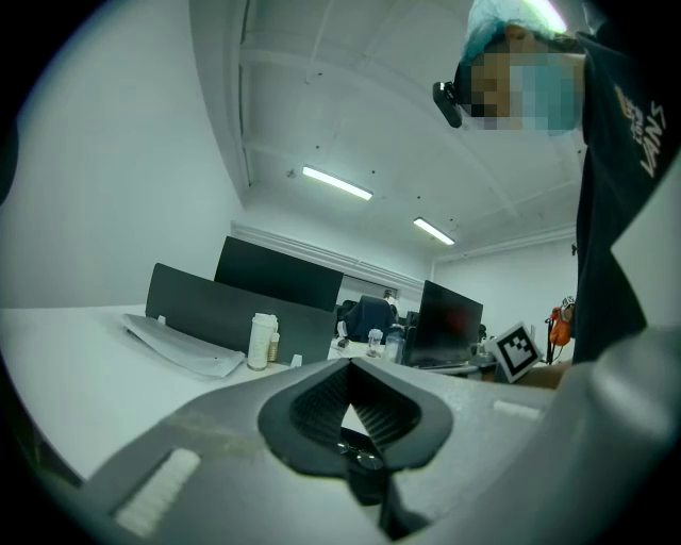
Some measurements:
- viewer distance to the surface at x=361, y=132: 190.9 cm.
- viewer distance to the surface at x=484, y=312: 257.4 cm.
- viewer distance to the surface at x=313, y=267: 78.7 cm.
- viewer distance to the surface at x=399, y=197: 298.2 cm.
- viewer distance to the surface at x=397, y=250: 399.4 cm.
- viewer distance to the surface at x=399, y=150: 204.4 cm.
